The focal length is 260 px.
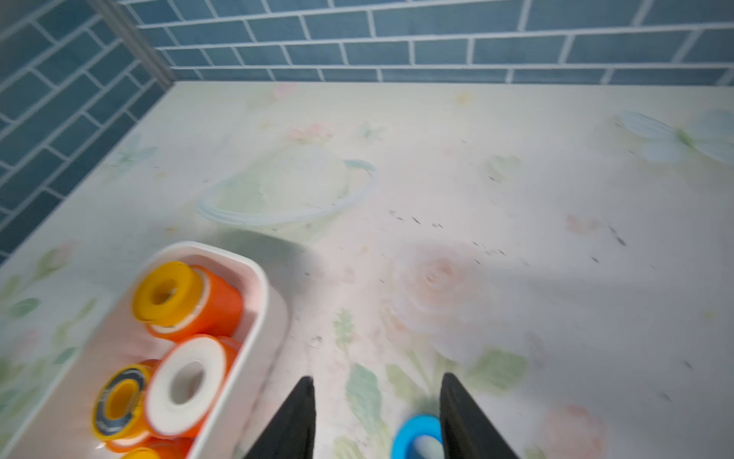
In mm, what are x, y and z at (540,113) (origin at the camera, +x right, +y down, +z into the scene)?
(244, -166, 368)

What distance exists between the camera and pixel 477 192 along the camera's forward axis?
0.32m

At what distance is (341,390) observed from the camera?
0.804 ft

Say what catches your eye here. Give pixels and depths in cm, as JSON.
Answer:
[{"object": "blue roll", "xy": [415, 432], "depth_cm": 20.1}]

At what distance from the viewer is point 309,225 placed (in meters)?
0.35

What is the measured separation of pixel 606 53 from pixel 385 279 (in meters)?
0.41

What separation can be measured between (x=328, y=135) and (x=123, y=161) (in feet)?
1.47

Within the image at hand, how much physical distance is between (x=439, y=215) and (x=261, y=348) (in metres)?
0.23

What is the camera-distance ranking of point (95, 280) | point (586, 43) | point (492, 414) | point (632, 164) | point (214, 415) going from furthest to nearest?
point (95, 280) > point (586, 43) > point (632, 164) > point (492, 414) > point (214, 415)

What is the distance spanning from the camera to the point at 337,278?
0.30 m

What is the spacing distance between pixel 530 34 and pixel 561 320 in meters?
0.36

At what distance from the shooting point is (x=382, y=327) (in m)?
0.27

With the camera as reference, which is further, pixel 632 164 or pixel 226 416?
pixel 632 164

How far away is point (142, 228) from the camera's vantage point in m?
0.41

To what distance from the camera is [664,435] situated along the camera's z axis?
190 mm

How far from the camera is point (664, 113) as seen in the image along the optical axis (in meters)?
0.33

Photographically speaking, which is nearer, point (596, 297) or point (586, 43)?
point (596, 297)

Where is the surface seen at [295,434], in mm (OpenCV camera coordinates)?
(-21, 51, 72)
